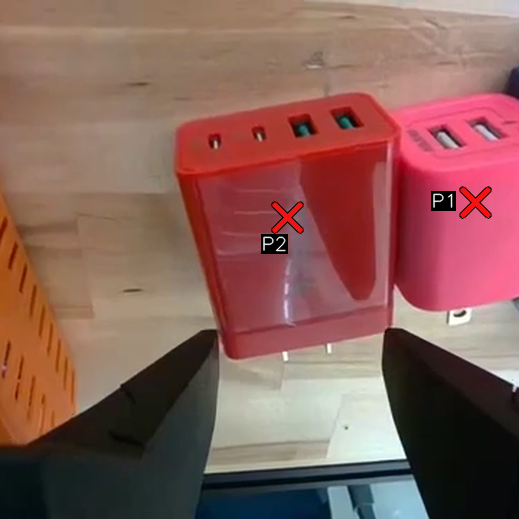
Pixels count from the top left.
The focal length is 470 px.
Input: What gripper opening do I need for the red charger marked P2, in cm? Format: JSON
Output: {"estimate_cm": 4.2}
